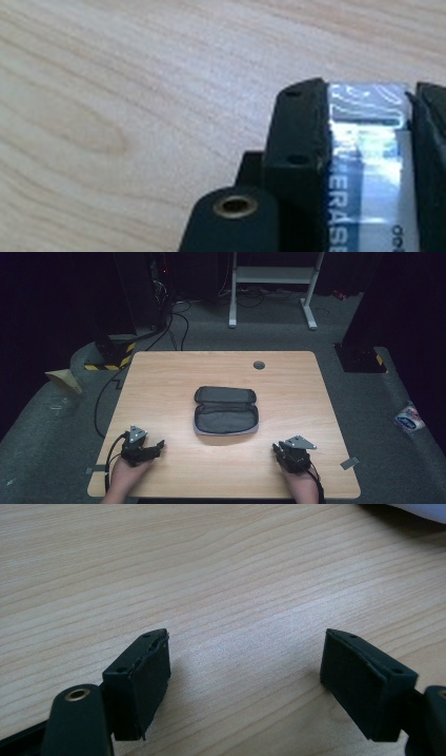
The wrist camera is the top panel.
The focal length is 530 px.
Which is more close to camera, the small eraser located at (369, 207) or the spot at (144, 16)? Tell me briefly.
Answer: The small eraser located at (369, 207) is in front.
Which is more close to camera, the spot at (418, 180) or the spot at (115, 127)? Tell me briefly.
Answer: The spot at (418, 180) is in front.
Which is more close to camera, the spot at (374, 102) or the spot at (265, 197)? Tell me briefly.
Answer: The spot at (265, 197) is in front.
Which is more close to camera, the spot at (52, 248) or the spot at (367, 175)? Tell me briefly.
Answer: The spot at (367, 175) is in front.
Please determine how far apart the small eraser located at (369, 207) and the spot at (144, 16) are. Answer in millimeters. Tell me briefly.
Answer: Roughly 86 mm.
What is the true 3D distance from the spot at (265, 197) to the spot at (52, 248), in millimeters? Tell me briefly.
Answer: ~62 mm
